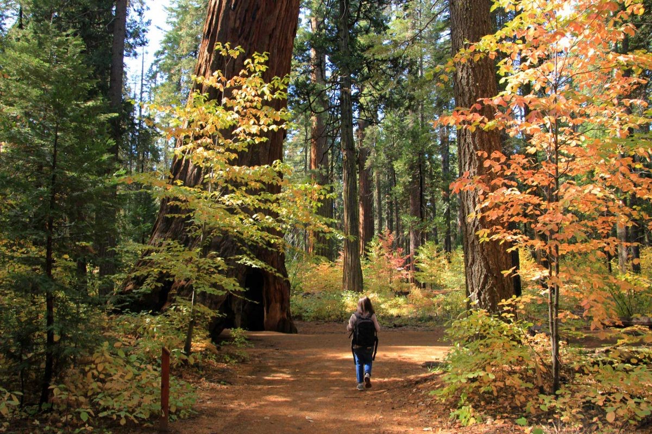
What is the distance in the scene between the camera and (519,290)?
623 cm

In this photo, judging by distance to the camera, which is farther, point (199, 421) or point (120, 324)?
point (120, 324)

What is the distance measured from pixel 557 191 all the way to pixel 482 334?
2.29 m

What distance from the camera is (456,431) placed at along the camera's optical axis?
410cm

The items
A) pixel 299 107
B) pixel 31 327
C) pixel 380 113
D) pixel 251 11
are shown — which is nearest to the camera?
pixel 31 327

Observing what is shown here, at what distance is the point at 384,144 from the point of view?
2356 cm

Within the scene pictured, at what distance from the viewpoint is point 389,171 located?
98.6 feet

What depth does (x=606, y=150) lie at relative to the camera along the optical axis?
12.5 feet

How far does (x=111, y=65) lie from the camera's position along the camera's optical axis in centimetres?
1425

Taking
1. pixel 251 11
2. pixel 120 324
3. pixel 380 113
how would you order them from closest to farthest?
pixel 120 324 → pixel 251 11 → pixel 380 113

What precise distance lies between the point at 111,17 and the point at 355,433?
17484 millimetres

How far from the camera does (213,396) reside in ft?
18.3

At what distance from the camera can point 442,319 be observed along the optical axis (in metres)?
14.6

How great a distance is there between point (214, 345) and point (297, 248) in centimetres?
237

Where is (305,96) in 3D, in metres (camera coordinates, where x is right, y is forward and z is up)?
(-0.84, 17.20, 4.96)

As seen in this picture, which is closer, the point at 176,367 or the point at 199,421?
the point at 199,421

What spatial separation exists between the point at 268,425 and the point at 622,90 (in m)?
5.07

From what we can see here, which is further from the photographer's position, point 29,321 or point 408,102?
point 408,102

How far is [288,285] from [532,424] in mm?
7522

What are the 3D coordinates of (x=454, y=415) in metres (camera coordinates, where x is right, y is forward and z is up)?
(1.36, 4.41, -2.11)

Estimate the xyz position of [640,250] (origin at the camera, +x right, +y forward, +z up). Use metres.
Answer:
(12.55, 16.67, -1.33)

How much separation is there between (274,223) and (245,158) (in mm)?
3758

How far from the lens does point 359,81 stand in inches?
635
